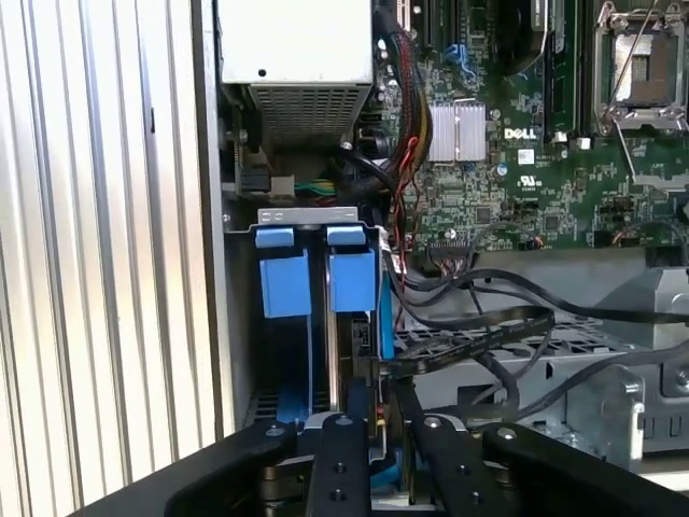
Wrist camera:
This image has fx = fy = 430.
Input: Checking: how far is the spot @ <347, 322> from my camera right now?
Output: About 20.0 centimeters.
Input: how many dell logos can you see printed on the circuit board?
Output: just one
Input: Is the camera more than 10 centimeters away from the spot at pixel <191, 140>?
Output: Yes.
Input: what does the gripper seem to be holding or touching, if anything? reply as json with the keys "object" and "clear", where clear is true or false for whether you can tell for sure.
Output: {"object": null, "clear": false}
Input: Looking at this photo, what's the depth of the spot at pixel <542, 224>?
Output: The spot at pixel <542, 224> sits about 34.4 centimeters away.
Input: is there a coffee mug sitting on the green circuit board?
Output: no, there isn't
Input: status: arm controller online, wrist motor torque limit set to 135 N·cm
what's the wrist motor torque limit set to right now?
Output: 135 N·cm
